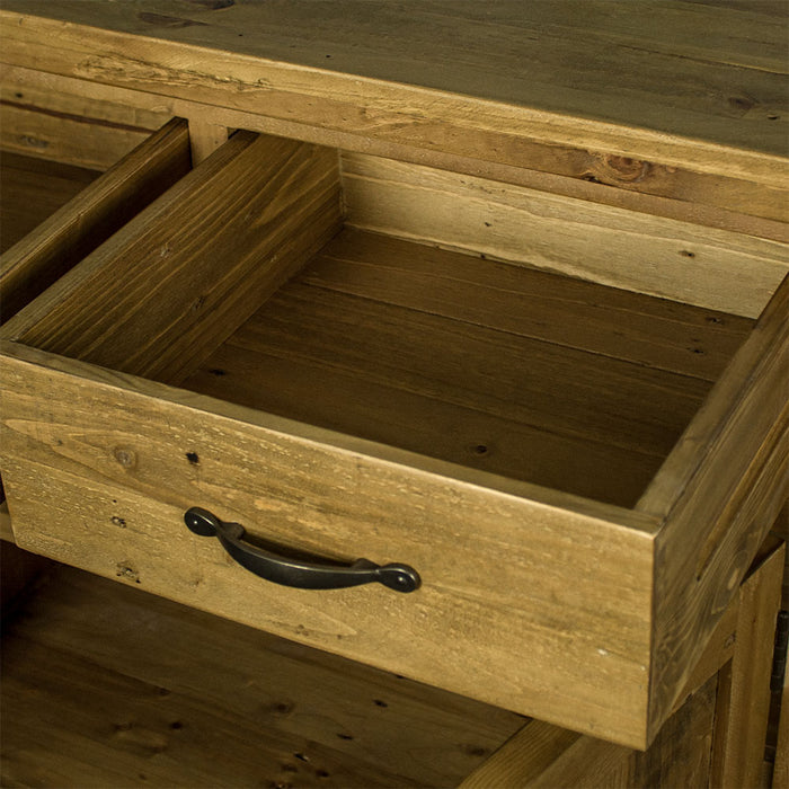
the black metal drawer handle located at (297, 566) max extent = 12 centimeters
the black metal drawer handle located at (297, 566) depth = 98 centimeters
